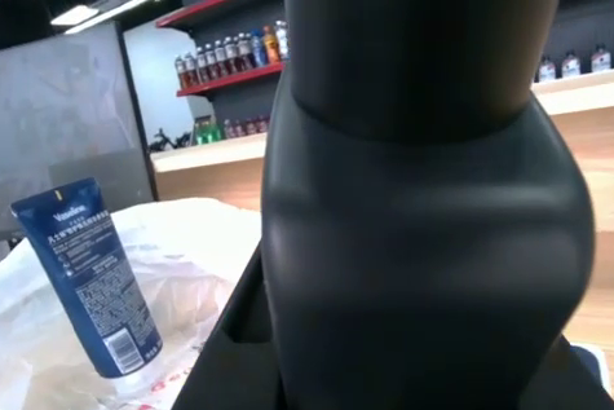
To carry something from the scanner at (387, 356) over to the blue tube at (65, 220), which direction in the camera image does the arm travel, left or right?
left
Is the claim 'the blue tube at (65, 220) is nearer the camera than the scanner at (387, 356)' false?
yes
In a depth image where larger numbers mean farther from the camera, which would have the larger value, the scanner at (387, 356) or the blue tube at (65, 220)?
the blue tube
